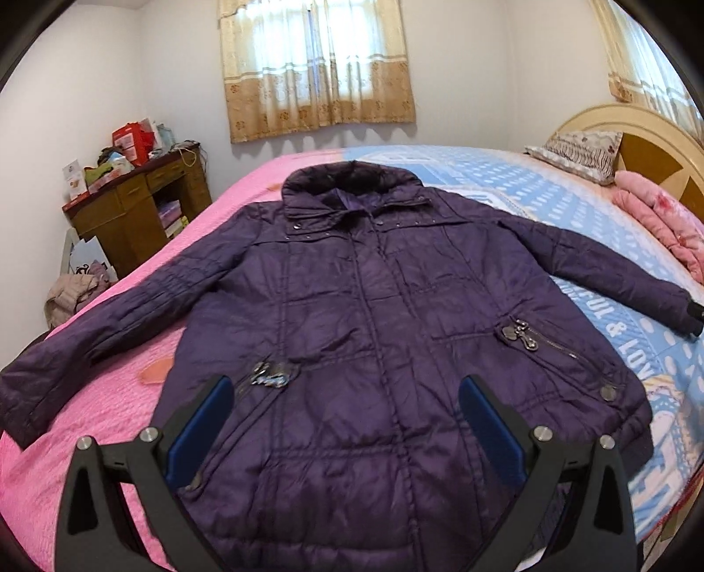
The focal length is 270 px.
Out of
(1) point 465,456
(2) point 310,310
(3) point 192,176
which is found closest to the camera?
(1) point 465,456

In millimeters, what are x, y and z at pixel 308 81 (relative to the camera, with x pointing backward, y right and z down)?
(-1526, -274, -1648)

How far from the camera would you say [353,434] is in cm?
14.8

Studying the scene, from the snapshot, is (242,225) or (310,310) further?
(242,225)

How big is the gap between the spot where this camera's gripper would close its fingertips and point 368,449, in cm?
5.4

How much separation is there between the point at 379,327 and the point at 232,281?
17.1 centimetres

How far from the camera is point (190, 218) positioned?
187.5cm

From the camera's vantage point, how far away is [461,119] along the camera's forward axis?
67.05 inches

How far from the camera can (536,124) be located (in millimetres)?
1354

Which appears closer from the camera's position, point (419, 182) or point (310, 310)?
point (310, 310)

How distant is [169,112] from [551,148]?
9.557 feet

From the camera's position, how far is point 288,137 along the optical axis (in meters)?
1.853

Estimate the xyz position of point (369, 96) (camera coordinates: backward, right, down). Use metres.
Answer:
(-1.610, 0.190, -1.547)

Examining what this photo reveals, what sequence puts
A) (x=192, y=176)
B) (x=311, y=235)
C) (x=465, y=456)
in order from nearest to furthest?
(x=465, y=456) → (x=311, y=235) → (x=192, y=176)

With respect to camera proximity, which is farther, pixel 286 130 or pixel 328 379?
pixel 286 130

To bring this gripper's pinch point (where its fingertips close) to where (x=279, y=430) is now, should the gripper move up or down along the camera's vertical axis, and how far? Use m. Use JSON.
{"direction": "down", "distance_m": 0.046}

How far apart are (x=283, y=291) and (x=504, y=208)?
487 mm

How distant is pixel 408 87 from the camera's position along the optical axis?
1.550 metres

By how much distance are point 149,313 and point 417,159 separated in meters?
0.960

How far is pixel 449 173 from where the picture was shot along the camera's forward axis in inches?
27.63

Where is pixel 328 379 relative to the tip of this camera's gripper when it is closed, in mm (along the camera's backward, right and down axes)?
(-53, -11, 20)

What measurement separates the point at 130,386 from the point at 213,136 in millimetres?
2329

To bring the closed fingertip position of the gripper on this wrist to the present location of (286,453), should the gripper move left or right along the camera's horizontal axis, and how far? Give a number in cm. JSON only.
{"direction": "left", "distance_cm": 3.4}

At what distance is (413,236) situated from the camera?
13.36 inches

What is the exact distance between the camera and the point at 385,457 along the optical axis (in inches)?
5.35

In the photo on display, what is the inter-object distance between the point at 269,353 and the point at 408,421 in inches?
4.69

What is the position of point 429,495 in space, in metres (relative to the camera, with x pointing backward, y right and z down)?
(-0.118, 0.048, 0.109)
